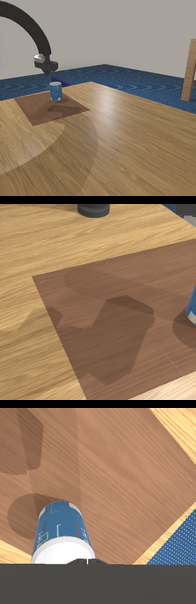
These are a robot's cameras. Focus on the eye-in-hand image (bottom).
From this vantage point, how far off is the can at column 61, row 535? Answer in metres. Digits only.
0.187
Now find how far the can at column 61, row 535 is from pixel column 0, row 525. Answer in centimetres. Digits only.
14.6
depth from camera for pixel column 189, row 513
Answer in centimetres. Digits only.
35.6
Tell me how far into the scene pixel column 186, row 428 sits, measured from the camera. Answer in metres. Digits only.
0.281
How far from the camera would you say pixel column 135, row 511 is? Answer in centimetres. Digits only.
32.2
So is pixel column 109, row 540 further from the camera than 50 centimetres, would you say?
Nope.
